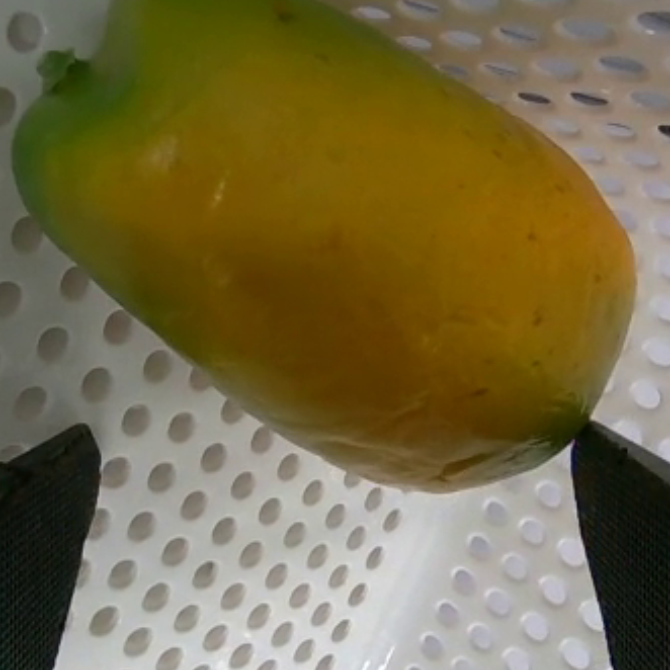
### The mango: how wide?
0.054 metres wide.

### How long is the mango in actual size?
Around 0.100 metres, longest side.

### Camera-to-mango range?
Estimated at 0.102 metres.

